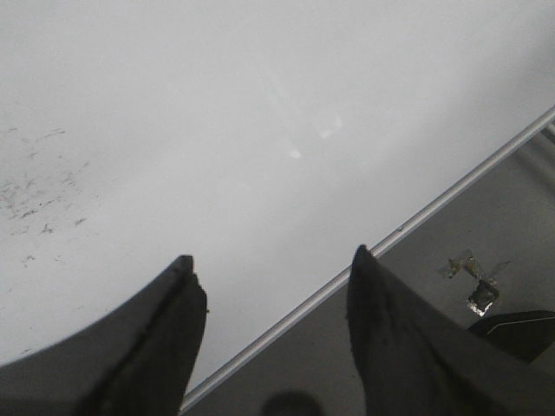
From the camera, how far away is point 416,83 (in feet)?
1.210

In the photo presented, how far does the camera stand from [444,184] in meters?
0.450

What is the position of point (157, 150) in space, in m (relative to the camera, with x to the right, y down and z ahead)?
(-0.083, -0.026, 0.292)

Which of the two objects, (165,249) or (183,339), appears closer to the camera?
(183,339)

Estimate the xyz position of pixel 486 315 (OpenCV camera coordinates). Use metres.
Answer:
(0.518, 0.314, 1.064)

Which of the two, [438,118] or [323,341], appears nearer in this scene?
[438,118]

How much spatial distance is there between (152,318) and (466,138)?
0.415 meters

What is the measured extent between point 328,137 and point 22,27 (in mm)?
221

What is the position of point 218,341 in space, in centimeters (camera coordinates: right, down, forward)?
(-5.6, 14.3, 40.1)

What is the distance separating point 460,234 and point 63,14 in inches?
43.84

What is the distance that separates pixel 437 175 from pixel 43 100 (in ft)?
1.168

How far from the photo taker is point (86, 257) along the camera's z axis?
303mm

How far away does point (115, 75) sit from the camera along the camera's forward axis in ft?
0.850

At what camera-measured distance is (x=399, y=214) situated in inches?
17.29

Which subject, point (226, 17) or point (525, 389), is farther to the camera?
point (226, 17)

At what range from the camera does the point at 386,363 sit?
0.302 feet

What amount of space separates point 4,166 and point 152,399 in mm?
225

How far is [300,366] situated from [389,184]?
2.665ft

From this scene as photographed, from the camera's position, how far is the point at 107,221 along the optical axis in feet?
0.978

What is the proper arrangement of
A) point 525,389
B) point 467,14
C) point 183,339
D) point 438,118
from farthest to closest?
1. point 438,118
2. point 467,14
3. point 183,339
4. point 525,389

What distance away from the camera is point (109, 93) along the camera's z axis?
0.262m

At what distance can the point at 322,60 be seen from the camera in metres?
0.318

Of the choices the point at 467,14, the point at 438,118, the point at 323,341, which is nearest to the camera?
the point at 467,14
